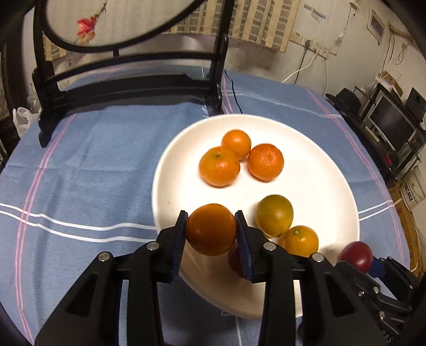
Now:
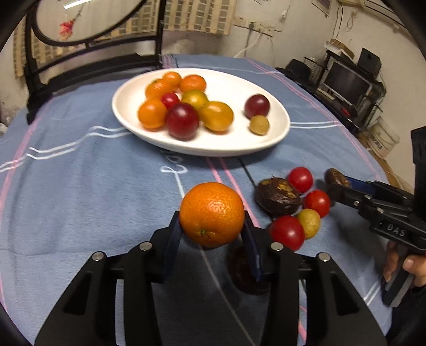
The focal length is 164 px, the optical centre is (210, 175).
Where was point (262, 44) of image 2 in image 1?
[315, 66]
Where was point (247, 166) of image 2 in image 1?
hidden
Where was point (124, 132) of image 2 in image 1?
hidden
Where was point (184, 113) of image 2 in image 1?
hidden
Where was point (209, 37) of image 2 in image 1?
[263, 50]
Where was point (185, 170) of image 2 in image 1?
hidden
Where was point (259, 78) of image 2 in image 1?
[324, 127]
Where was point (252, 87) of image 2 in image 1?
[327, 162]
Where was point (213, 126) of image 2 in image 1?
hidden
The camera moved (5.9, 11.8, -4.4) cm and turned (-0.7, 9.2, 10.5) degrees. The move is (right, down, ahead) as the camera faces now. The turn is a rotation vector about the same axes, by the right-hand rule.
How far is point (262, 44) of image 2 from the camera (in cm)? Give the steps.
In image 1: (315, 66)
Lens distortion: too large to triangulate
Depth ≈ 88.4 cm
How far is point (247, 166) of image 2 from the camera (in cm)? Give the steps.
In image 1: hidden, so can't triangulate
Depth ≈ 17.5 cm
